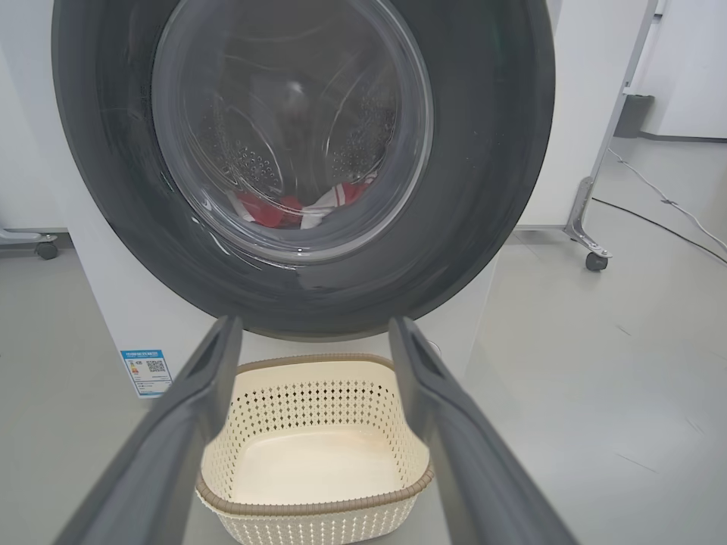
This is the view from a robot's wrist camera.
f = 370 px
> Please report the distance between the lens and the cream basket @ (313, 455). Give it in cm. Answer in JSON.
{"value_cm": 55.4}
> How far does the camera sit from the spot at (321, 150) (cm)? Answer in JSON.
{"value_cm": 49.1}
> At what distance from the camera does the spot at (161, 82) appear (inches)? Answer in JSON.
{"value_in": 15.4}
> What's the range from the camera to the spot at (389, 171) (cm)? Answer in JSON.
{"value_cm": 47.7}
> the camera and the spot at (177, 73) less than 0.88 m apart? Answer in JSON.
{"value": true}
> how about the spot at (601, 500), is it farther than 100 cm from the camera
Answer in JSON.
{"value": false}
